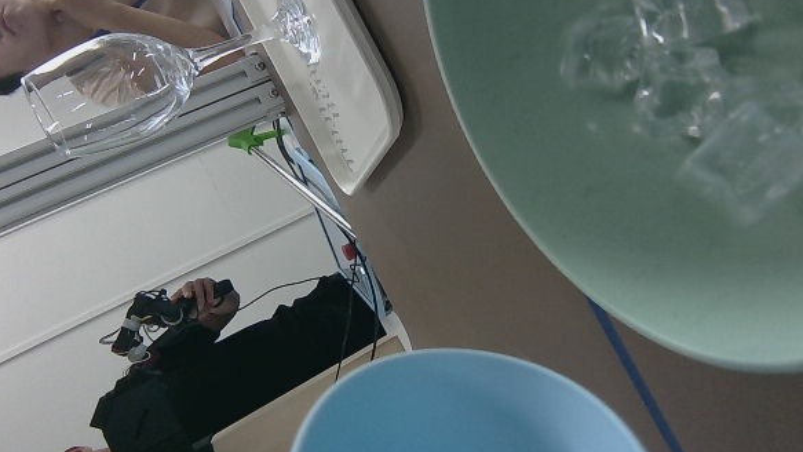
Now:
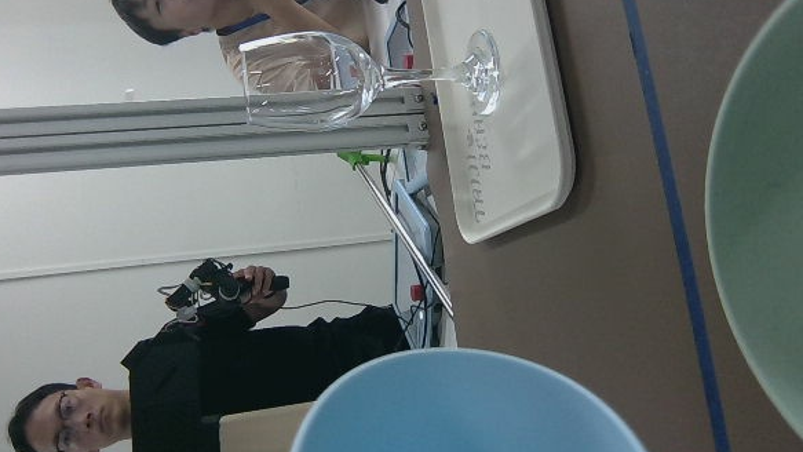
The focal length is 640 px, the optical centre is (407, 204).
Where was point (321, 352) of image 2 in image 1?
[292, 337]
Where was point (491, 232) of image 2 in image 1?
[360, 178]
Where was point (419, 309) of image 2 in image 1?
[357, 266]
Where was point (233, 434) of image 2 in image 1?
[229, 448]
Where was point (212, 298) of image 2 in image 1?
[161, 327]
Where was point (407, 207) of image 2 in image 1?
[312, 173]
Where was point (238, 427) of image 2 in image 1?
[233, 439]
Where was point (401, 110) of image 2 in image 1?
[246, 85]
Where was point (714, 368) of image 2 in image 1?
hidden
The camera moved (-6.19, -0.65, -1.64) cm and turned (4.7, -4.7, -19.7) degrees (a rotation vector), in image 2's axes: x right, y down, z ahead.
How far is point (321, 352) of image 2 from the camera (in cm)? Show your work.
In image 1: (292, 337)
Lens distortion: small
Without the rotation = (292, 337) rotated by (-4.7, 4.7, 19.7) degrees = (296, 351)
Shift in x = 296 - 321 = -25 px
Pixels from centre = 296 - 407 = -111 px
Depth = (focal length · move right - pixels from centre · move ahead) / shift = (640 · (-6.19) - (-111) · (-1.64)) / (-25) = (-3961.6 - 182.04) / (-25) = -4143.64 / (-25) = 165.7 cm
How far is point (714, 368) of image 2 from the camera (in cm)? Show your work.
In image 1: hidden, so can't triangulate
Estimated depth ≈ 30.1 cm
